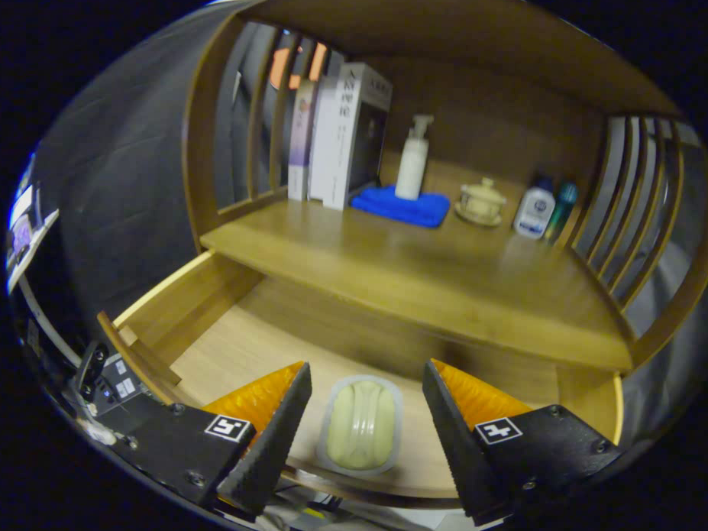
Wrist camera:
The slim green bottle seen at <560, 208> has a depth from the camera of 12.2 inches.
The drawer seen at <245, 341> has a depth from the camera of 10.5 inches.
The point at <304, 322> has a depth from the camera of 12.0 inches.
The lidded cup seen at <482, 201> has a depth from the camera of 13.2 inches.
The point at <394, 227> has a depth from the camera of 12.4 inches.
